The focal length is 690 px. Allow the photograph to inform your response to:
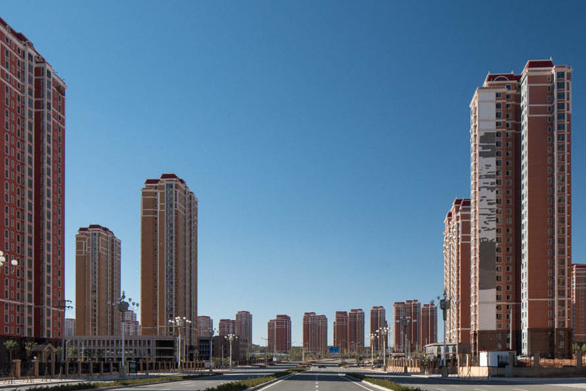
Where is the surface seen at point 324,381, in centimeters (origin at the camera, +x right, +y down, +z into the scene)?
(236, 1392, 5103)

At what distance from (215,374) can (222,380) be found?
19.7 metres

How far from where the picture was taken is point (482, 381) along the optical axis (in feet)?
184

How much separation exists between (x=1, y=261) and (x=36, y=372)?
2624cm

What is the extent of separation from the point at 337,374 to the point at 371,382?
30.7 metres

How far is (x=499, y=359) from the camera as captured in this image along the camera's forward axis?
7471 centimetres

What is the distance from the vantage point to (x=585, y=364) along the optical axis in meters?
69.7

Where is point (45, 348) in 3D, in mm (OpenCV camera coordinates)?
(-27511, 17021, 77234)

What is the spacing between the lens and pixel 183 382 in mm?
50331

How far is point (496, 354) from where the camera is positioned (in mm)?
75657

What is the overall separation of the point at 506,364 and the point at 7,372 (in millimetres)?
53394

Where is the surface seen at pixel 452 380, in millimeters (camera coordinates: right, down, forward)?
(14314, 16548, 60646)

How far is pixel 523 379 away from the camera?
59.6 meters

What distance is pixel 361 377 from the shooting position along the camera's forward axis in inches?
2138

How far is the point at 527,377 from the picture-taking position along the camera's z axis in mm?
62612

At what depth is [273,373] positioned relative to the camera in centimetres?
6860
